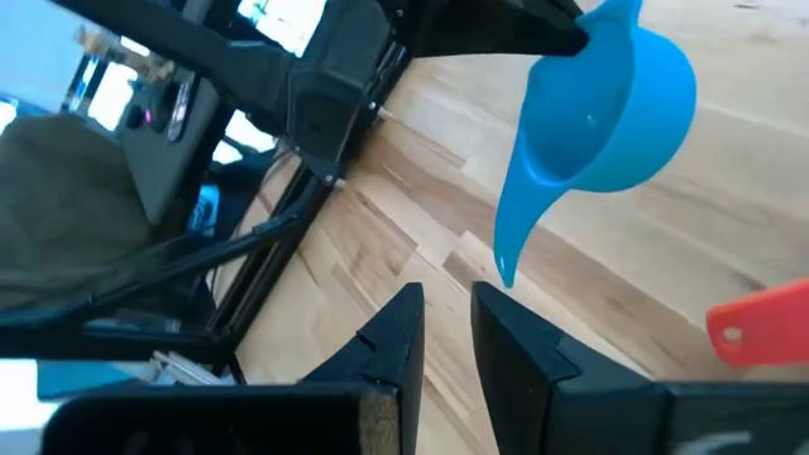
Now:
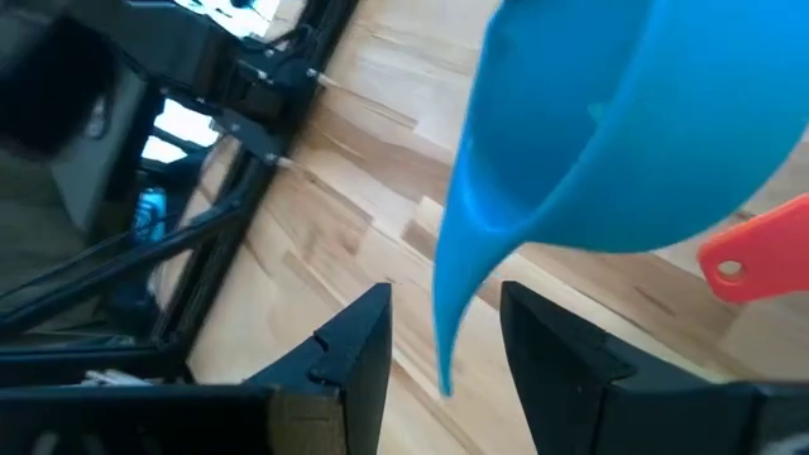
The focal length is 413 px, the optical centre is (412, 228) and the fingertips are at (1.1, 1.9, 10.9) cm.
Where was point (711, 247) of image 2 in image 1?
[718, 312]
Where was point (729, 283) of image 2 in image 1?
[731, 346]
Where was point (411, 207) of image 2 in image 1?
[453, 239]
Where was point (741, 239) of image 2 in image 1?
[744, 311]
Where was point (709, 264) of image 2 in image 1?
[715, 327]
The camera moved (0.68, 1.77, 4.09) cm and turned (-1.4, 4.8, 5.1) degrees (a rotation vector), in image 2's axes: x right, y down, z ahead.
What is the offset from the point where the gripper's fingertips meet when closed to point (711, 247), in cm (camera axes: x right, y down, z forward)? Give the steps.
In image 1: (718, 312)
Lens distortion: small
Without the rotation = (718, 312) rotated by (1.4, -4.8, -5.1) degrees = (672, 273)
Shift in x = 672 - 711 = -39 px
Pixels from centre = 672 - 412 = 260 px
Depth = (focal length × move right - pixels from centre × move ahead) / shift = (413 × 0.68 - 260 × 4.09) / (-39) = (280.84 - 1063.4) / (-39) = -782.56 / (-39) = 20.1 cm
Right of the camera = (x - centre x) × depth / focal length = (711 - 412) × 20.1 / 413 = 14.6 cm
Down from the camera = (y - centre y) × depth / focal length = (247 - 228) × 20.1 / 413 = 0.9 cm
From the fingertips = (right, down, depth) - fingertips = (14.6, 0.9, 20.1) - (1.1, 1.9, 10.9) = (13.5, -1.0, 9.2) cm
Between the fingers? no
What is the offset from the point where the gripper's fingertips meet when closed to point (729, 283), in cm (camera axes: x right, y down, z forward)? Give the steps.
In image 1: (731, 346)
Lens distortion: small
Without the rotation = (731, 346) rotated by (1.4, -4.8, -5.1) degrees = (685, 303)
Shift in x = 685 - 729 = -44 px
Pixels from centre = 685 - 412 = 273 px
Depth = (focal length × move right - pixels from centre × move ahead) / shift = (413 × 0.68 - 273 × 4.09) / (-44) = (280.84 - 1116.57) / (-44) = -835.73 / (-44) = 19.0 cm
Right of the camera ≈ 14.8 cm
Down from the camera ≈ 2.6 cm
From the fingertips = (right, down, depth) - fingertips = (14.8, 2.6, 19.0) - (1.1, 1.9, 10.9) = (13.7, 0.7, 8.1) cm
Between the fingers? no
